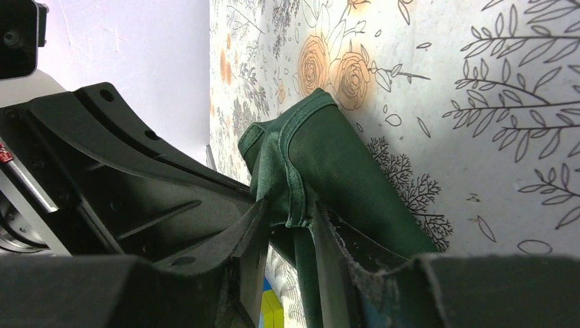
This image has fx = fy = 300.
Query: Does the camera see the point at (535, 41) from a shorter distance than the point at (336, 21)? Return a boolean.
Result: true
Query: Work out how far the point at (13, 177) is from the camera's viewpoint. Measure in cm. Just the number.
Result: 13.4
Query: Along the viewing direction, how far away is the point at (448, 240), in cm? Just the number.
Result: 9.6
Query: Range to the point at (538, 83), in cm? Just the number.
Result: 6.8
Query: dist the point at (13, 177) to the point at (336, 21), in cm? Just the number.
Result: 16.7
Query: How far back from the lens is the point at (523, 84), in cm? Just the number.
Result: 7.1
